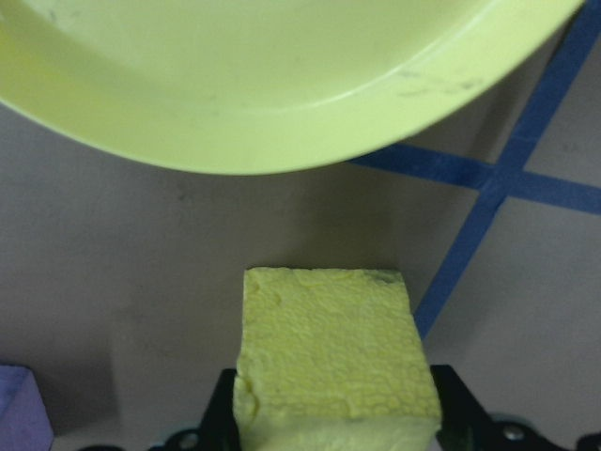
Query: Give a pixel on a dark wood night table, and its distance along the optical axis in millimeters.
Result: This photo doesn't show any dark wood night table.
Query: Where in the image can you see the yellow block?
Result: (334, 357)
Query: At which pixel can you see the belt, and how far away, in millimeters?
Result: I can't tell, because I don't see any belt.
